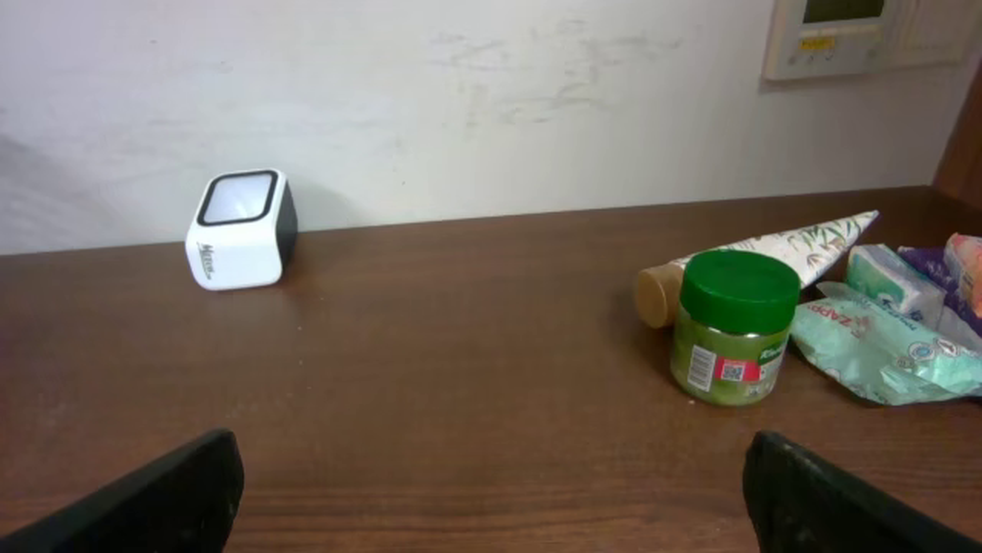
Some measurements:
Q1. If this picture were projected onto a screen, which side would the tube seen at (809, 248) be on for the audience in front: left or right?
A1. Right

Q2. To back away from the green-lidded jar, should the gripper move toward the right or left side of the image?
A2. Left

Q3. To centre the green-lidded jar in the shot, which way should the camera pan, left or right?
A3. Right

